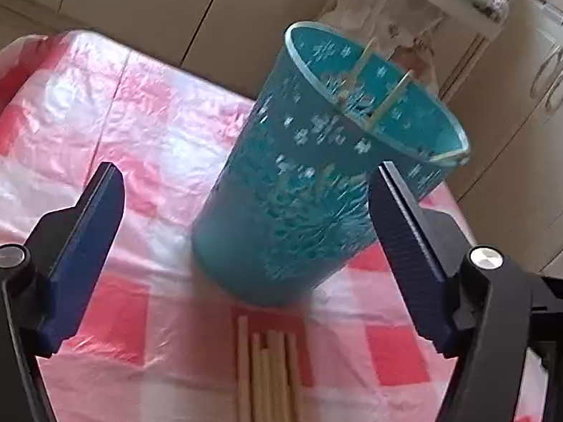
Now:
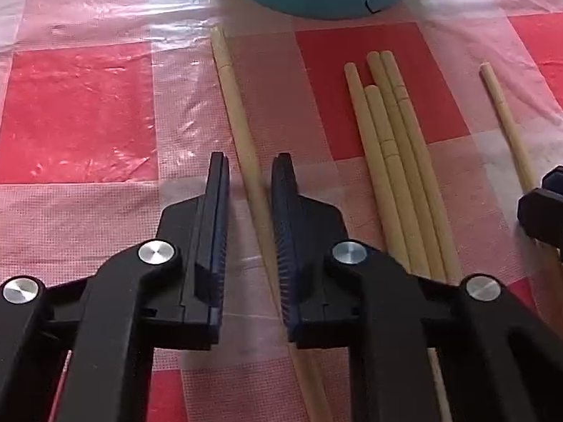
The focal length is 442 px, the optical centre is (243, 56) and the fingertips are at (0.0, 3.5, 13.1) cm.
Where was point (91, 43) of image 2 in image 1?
[114, 273]
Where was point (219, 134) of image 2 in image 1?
[179, 351]
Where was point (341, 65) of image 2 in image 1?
[252, 333]
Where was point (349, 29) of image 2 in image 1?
[262, 312]
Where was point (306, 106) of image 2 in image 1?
[228, 351]
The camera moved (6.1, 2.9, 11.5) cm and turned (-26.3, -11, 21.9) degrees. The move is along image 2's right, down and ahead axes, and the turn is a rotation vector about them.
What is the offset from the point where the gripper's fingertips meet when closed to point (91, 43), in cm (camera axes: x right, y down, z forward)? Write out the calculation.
Same point in image 1: (114, 273)
Lens distortion: large, but it has little effect on this depth
Without the rotation = (114, 273) rotated by (26.3, 11, -21.9) degrees = (253, 69)
Disparity in x = 253 - 91 = 162 px
Pixels from centre = 253 - 243 = 10 px
Depth = (focal length * move right - pixels from centre * move ahead) / disparity = (442 * 6.1 - 10 * 11.5) / 162 = (2696.2 - 115) / 162 = 2581.2 / 162 = 15.9 cm
Right of the camera ~ -5.7 cm
Down from the camera ~ -0.5 cm
Offset = (right, down, depth) - fingertips = (-5.7, -0.5, 15.9) - (0.0, 3.5, 13.1) = (-5.7, -4.0, 2.8) cm
Would the fingertips close on that exact spot? no
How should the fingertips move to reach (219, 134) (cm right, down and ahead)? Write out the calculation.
Same point in image 1: (179, 351)
Lens distortion: too large to triangulate
Estimated depth ~ 14.1 cm
Right of the camera = (x - centre x) * depth / focal length = (219 - 243) * 14.1 / 442 = -0.8 cm
Down from the camera = (y - centre y) * depth / focal length = (134 - 56) * 14.1 / 442 = 2.5 cm
Offset = (right, down, depth) - fingertips = (-0.8, 2.5, 14.1) - (0.0, 3.5, 13.1) = (-0.8, -1.0, 1.0) cm
Would the fingertips close on that exact spot? maybe
